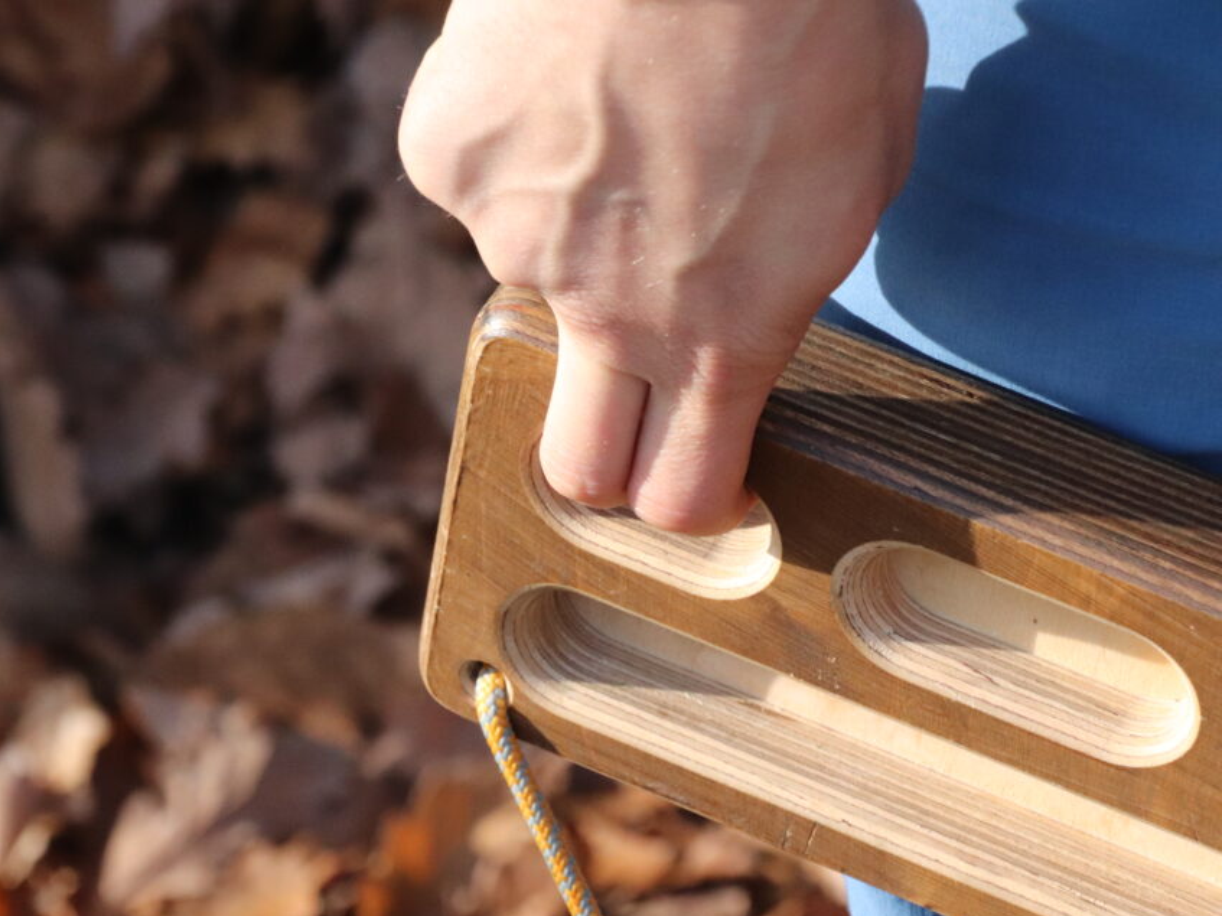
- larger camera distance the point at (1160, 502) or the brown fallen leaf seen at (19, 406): the brown fallen leaf seen at (19, 406)
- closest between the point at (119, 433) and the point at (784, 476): the point at (784, 476)
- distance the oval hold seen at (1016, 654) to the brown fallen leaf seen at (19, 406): 50.8 cm
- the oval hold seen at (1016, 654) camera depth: 40.5 cm
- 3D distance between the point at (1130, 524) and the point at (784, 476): 5.2 cm
